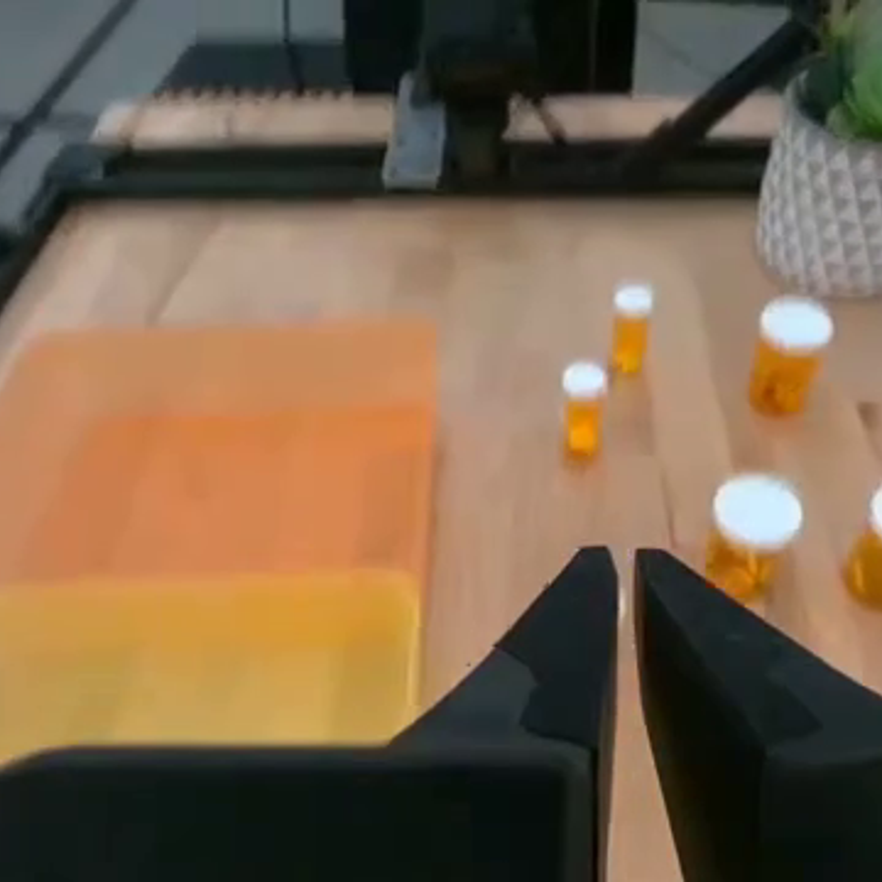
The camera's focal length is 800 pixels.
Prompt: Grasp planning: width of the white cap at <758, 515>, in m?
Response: 0.045 m

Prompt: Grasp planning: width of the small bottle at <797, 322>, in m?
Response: 0.039 m

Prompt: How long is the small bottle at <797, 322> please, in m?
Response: 0.078 m

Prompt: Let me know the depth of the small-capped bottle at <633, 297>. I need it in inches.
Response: 20.4 in

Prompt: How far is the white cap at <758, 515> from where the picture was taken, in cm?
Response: 39.9 cm

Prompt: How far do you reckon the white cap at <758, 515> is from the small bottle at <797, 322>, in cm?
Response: 15.4 cm

